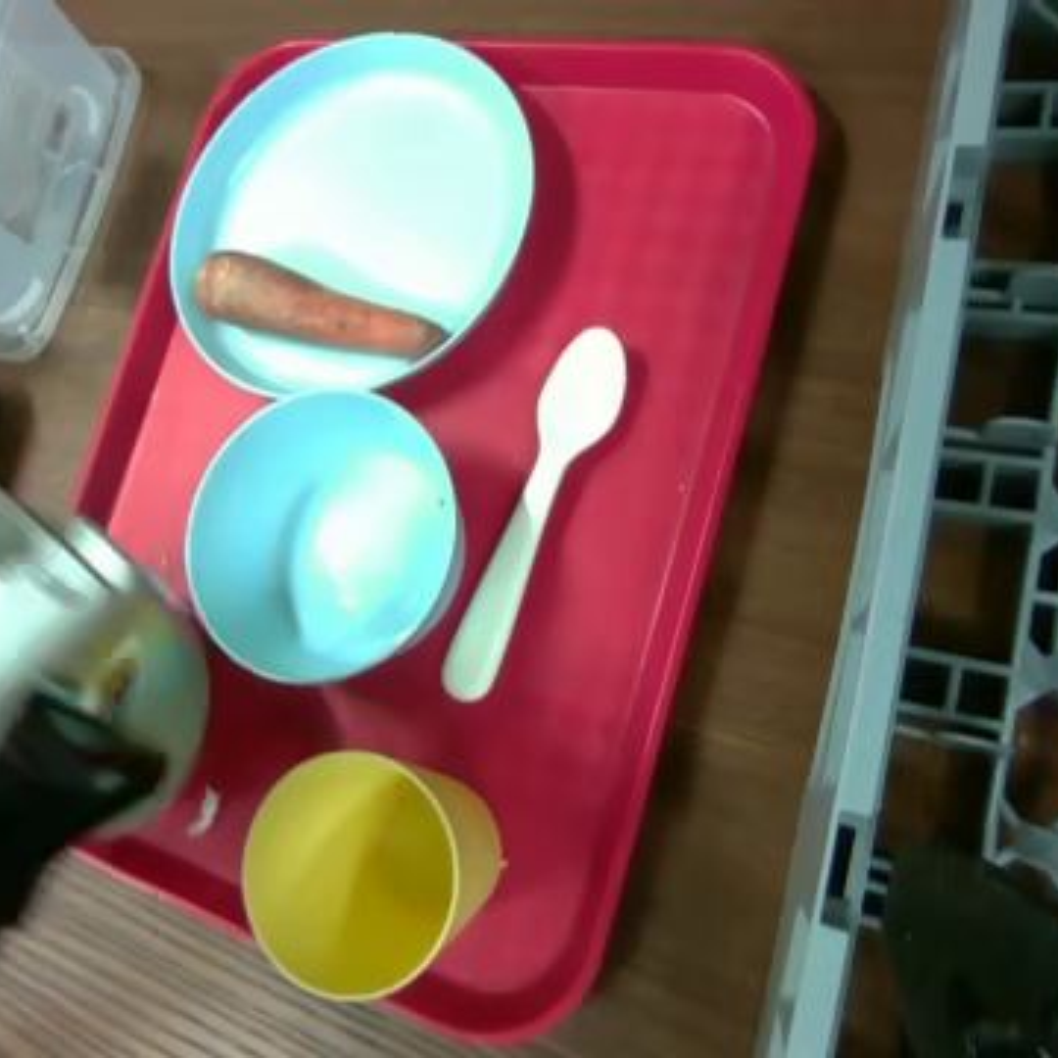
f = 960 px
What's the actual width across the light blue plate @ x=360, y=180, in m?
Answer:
About 0.183 meters, judging by the image.
